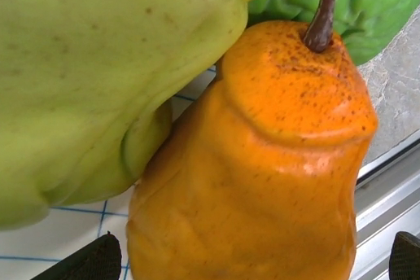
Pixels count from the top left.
left or right of the gripper, the plate at pixel [40, 245]?
A) left B) right
Answer: A
What's the forward offset of the plate at pixel [40, 245] from the fingertips along the tool axis (centimetres)?
Answer: 1.1 cm
